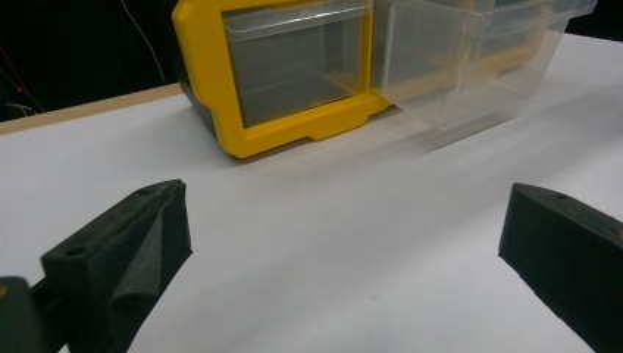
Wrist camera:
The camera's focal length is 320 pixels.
Query: What distance separates the spot at 512,113 from the camera? [cm]
Result: 30.6
Query: Camera distance of the spot at 287,131? [cm]
Result: 25.8
Query: Depth estimate for the spot at 52,33, please. [cm]
Result: 97.6
Query: Give me the range from the camera to the spot at 316,224. [cm]
Result: 20.1
Query: Looking at this photo, is the spot at 285,100 farther from the camera than the spot at 257,239?
Result: yes
Query: The spot at 316,224 and the spot at 512,113: distance? [cm]
Result: 23.5
Query: i need the depth for the spot at 420,183
[cm]
Result: 23.0
Query: If you stretched a string from the spot at 257,239 straight to the spot at 420,183, how long would it be? [cm]
Result: 12.2
